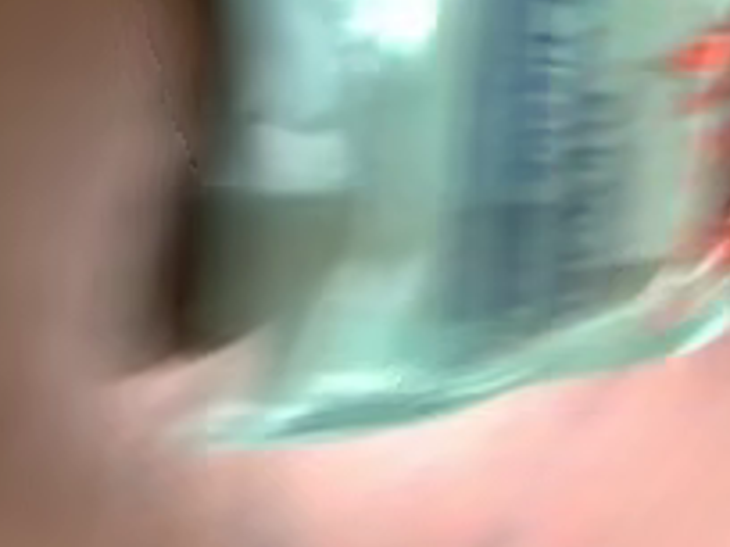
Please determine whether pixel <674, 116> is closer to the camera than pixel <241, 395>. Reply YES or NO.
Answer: YES
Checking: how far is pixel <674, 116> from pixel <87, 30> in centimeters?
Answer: around 8.1 cm
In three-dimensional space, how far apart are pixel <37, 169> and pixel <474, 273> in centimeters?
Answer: around 6.2 cm
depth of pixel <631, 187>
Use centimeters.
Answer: around 16.2 cm
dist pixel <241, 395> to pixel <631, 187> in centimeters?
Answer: around 6.8 cm
